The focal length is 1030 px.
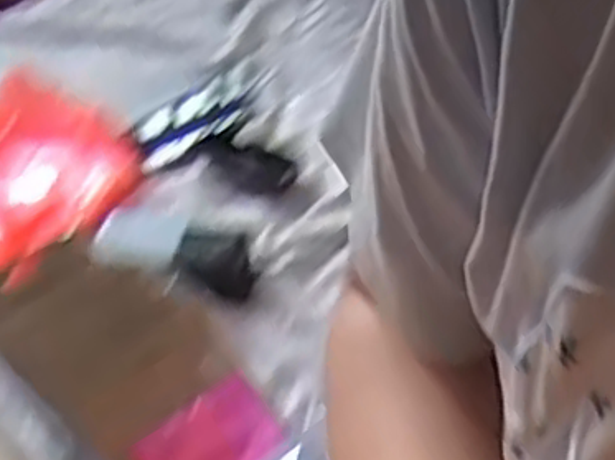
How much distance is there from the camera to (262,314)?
82.6 cm

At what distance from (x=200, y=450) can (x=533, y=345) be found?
447 millimetres

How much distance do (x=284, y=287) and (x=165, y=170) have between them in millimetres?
200

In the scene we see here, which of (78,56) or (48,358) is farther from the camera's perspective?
(78,56)

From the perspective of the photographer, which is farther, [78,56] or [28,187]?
[78,56]

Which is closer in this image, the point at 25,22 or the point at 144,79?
the point at 144,79

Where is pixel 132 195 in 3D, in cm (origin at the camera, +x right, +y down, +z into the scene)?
(-16.2, -3.2, 95.1)

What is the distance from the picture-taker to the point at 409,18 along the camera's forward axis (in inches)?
12.59

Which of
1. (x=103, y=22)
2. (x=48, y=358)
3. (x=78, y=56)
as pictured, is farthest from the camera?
(x=103, y=22)

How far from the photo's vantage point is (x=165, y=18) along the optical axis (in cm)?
122.4

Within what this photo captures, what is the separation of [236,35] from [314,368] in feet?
1.752

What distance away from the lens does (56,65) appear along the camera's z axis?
39.68 inches

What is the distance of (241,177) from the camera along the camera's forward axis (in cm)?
99.1

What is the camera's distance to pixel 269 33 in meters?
1.180

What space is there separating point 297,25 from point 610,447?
977 mm

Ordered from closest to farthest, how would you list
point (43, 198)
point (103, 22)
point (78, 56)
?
1. point (43, 198)
2. point (78, 56)
3. point (103, 22)

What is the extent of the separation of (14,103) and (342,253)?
33.9cm

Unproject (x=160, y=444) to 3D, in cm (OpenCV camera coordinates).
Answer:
(-9.9, 14.4, 69.1)

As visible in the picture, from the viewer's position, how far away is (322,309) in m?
0.844

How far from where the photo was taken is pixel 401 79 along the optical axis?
0.337m

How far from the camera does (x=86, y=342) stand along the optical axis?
2.334 feet

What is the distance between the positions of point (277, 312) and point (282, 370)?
59 mm

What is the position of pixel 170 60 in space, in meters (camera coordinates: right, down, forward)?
(-0.150, -0.186, 1.118)
